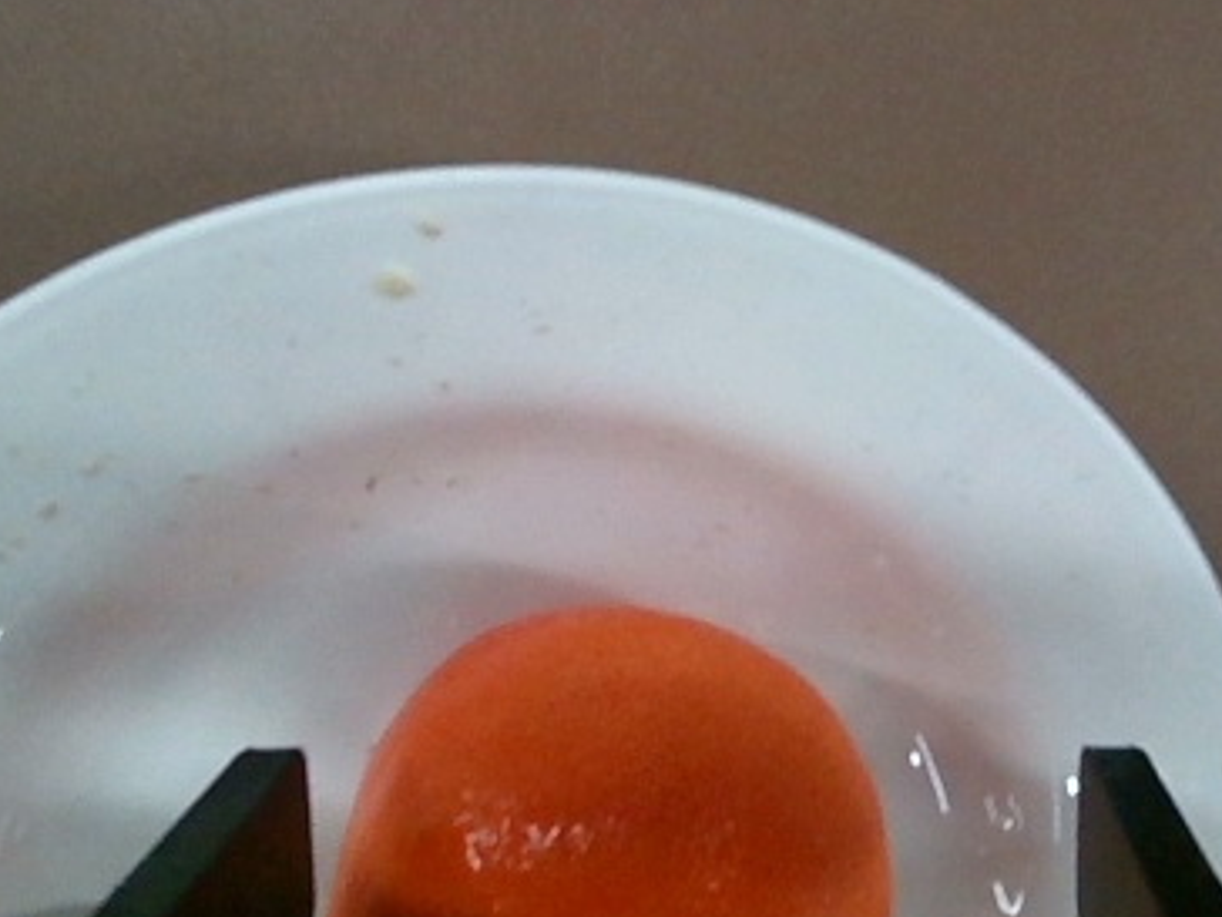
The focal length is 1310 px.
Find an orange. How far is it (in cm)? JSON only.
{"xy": [616, 864], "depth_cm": 14.6}
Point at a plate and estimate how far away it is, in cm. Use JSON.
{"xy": [176, 518], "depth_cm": 16.6}
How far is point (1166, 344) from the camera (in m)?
0.222
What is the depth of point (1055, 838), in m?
0.196
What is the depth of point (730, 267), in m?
0.169
